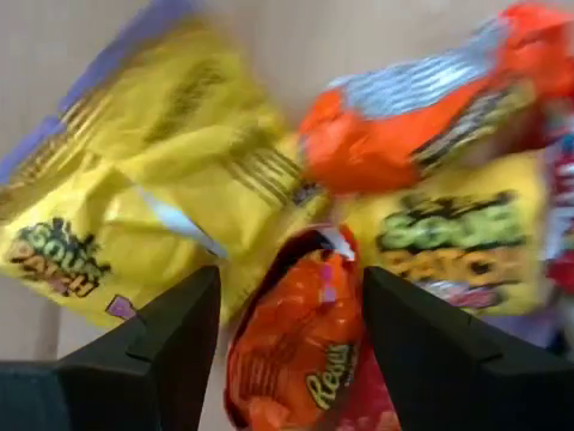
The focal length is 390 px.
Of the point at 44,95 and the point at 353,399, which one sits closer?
the point at 44,95

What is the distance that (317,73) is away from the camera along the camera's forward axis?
0.114 meters

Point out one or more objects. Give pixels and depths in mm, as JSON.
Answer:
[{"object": "orange packet", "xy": [297, 329], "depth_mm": 106}]

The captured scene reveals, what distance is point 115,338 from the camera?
6.3 cm

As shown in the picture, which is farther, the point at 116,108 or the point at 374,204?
the point at 374,204

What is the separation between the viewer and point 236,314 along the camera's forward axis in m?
0.115

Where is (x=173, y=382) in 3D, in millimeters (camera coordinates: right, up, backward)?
(-19, -28, -62)

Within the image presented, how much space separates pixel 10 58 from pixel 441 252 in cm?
12.3

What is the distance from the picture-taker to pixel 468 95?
0.342ft

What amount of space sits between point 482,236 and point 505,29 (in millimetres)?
54

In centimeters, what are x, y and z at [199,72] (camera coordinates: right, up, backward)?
(-2.2, 3.5, -9.4)

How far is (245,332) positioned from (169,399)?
50mm

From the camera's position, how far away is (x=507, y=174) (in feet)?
0.367

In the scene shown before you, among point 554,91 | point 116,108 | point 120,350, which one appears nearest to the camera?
point 120,350

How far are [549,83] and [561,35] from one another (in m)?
0.011

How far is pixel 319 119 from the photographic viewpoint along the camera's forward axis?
10.6 centimetres

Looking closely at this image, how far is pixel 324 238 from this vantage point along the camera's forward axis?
111mm

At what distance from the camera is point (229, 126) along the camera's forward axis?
98 millimetres
